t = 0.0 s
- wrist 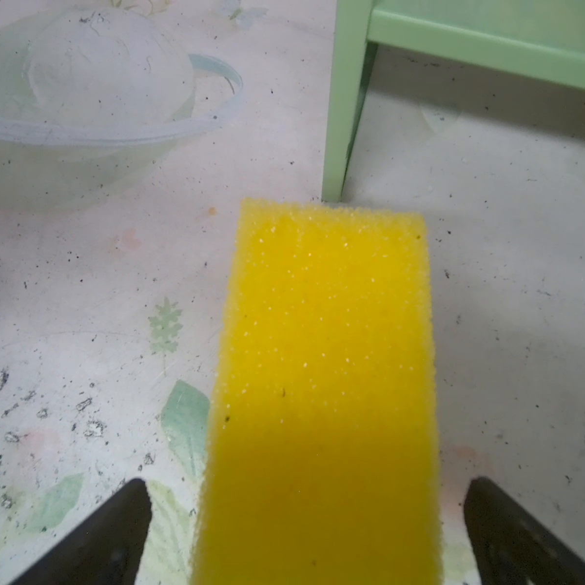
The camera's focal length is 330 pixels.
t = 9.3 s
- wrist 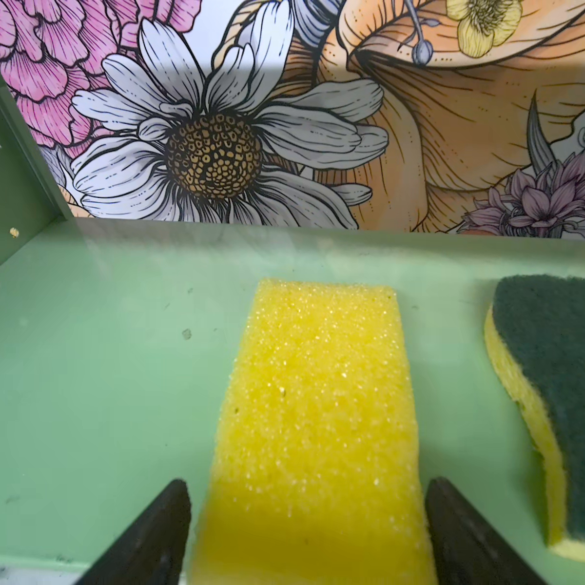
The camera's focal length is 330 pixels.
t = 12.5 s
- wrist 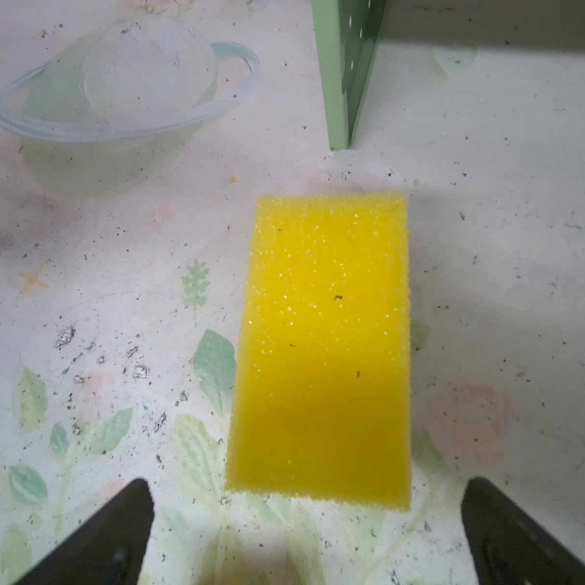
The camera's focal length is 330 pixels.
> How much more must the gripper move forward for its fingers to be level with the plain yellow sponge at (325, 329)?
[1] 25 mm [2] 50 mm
[2] 50 mm
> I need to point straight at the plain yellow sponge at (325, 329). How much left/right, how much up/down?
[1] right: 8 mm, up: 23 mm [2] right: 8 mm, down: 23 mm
[1] right: 8 mm, up: 23 mm
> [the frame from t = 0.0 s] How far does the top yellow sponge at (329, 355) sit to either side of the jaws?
right: 8 mm
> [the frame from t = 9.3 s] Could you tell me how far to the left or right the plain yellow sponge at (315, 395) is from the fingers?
right: 4 mm
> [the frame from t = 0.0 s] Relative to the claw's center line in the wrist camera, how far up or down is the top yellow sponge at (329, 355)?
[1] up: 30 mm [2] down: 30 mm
[1] up: 30 mm
